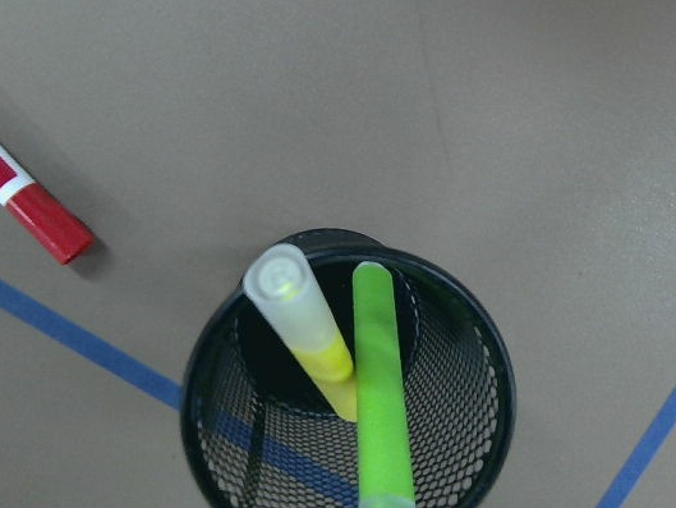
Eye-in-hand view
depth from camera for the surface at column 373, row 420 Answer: 6.0 inches
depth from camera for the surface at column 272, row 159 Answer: 9.5 inches
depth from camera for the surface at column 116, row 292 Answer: 9.6 inches
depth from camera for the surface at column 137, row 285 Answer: 9.6 inches
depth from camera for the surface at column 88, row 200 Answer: 9.4 inches
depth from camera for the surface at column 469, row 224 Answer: 10.0 inches
